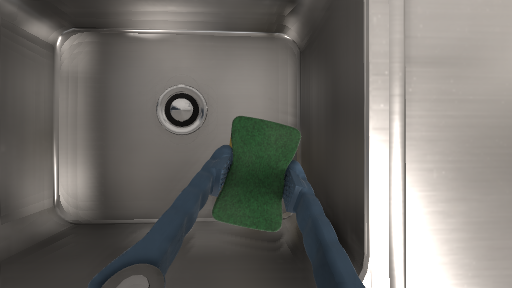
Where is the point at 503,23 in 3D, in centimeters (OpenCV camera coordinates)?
(24.6, -12.0, 18.2)

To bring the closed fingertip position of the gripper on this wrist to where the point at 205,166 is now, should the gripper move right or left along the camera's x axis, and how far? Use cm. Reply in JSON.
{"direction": "left", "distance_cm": 3.9}

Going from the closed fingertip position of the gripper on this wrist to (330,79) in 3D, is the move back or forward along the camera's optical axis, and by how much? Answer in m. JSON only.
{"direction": "forward", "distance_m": 0.062}

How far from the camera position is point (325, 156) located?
25.1 centimetres

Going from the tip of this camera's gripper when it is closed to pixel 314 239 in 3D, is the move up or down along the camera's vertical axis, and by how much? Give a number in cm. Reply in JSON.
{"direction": "down", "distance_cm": 3.1}

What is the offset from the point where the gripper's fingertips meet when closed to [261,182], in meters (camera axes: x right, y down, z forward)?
(0.004, 0.011, -0.013)

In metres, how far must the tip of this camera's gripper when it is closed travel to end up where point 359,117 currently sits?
0.114

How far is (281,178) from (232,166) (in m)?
0.044

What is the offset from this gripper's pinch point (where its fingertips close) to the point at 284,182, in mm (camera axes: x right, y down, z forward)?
(25, 11, -9)

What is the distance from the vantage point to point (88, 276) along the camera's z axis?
208mm

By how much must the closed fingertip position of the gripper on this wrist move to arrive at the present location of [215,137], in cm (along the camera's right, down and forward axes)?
(-7.5, -3.5, 16.2)

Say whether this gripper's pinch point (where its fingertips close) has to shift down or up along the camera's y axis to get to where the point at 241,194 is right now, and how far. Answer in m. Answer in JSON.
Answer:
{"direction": "down", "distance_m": 0.021}

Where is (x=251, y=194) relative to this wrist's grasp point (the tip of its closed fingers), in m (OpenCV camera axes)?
(-0.005, 0.021, -0.013)

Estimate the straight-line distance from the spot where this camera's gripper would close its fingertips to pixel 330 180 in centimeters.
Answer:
11.7

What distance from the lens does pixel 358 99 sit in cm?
18.4

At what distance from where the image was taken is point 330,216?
23.8 centimetres

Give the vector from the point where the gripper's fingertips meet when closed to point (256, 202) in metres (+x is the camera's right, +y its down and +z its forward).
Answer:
(-0.001, 0.028, -0.013)

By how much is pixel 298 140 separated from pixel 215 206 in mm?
93

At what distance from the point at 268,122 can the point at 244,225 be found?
0.093m

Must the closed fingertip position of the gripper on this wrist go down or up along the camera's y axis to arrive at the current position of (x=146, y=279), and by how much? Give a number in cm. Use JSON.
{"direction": "down", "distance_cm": 2.0}
